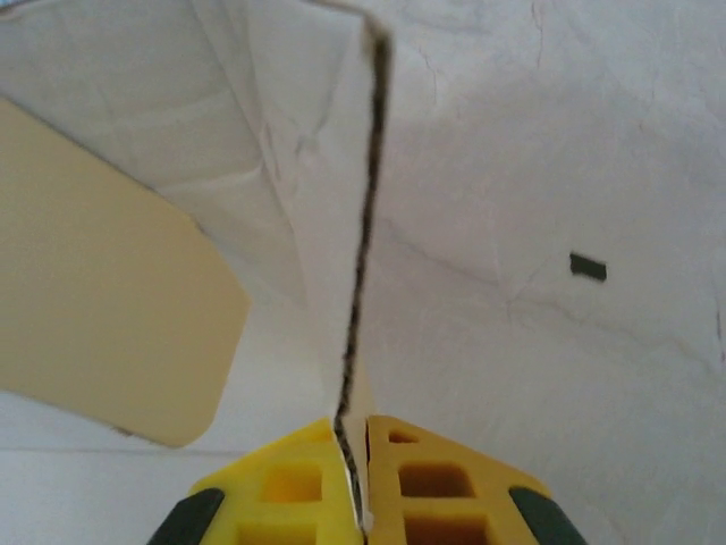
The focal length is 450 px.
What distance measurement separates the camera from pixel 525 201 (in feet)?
0.641

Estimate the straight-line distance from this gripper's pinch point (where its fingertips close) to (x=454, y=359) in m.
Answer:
0.091

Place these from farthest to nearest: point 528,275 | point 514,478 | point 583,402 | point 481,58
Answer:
point 481,58 > point 528,275 > point 583,402 > point 514,478

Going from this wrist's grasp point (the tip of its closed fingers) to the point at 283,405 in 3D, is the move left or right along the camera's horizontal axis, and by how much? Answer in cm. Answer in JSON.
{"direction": "left", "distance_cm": 3.4}

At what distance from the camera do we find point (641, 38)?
0.212m

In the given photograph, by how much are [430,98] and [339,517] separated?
22.7 cm

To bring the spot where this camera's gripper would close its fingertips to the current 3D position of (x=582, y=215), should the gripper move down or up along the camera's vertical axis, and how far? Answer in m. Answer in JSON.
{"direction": "up", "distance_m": 0.059}

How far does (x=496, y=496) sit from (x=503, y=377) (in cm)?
11.3

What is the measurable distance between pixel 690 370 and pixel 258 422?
6.47 inches

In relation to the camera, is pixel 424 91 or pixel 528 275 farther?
pixel 424 91

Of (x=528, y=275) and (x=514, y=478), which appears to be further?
(x=528, y=275)

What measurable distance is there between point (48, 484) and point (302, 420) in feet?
0.453

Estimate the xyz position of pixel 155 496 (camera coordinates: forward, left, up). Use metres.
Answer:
(0.194, 0.089, -0.098)

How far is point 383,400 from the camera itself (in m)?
0.179

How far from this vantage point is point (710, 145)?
0.178 meters

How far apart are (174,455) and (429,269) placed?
0.142 meters

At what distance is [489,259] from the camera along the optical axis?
0.189 m

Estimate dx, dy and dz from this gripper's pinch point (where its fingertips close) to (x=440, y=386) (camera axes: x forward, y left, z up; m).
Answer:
(0.081, -0.031, -0.009)

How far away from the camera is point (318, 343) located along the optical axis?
0.201m

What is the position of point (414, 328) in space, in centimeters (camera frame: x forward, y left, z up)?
(18.7, -2.4, -2.3)

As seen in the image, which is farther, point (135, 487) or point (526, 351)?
point (135, 487)

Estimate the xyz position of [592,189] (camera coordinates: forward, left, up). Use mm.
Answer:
(187, -99, 36)

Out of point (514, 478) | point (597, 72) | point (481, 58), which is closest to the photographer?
point (514, 478)

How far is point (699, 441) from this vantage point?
0.139m

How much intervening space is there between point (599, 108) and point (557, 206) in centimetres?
5.5

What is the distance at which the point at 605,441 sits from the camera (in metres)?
0.147

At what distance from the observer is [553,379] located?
161 mm
